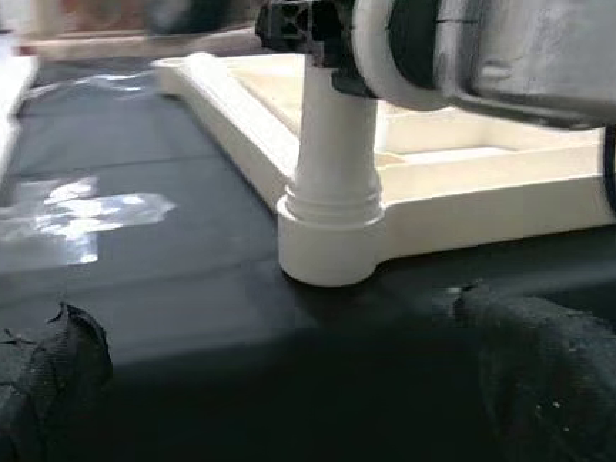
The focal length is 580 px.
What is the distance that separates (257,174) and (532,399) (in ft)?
1.258

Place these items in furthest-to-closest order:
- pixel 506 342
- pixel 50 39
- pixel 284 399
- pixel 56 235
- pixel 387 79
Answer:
1. pixel 50 39
2. pixel 56 235
3. pixel 284 399
4. pixel 387 79
5. pixel 506 342

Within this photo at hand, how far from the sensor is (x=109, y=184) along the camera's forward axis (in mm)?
474

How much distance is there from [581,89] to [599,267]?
204 millimetres

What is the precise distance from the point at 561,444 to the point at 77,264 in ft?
1.080

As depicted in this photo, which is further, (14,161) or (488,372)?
(14,161)

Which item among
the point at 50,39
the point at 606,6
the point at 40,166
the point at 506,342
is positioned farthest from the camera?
the point at 50,39

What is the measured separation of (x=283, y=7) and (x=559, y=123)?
0.136m

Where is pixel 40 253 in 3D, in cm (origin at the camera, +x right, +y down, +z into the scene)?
(-17.4, 1.4, 36.7)

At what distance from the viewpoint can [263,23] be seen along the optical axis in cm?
28.8

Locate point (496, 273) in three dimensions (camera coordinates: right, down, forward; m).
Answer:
(0.108, 0.024, 0.345)

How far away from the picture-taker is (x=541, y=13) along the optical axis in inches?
6.79

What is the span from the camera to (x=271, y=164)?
1.376ft

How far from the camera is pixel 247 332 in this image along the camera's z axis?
29.5 centimetres

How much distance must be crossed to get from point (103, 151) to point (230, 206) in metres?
0.186

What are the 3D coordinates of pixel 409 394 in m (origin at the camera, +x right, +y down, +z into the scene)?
(0.054, 0.087, 0.313)

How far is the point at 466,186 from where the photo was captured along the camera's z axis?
1.243 ft

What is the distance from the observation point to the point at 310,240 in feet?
1.073

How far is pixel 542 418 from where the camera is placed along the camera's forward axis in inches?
3.22

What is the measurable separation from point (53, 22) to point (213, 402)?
120.4cm

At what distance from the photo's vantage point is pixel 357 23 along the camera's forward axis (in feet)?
0.758

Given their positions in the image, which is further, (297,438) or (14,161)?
(14,161)

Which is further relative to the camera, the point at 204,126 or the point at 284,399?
the point at 204,126
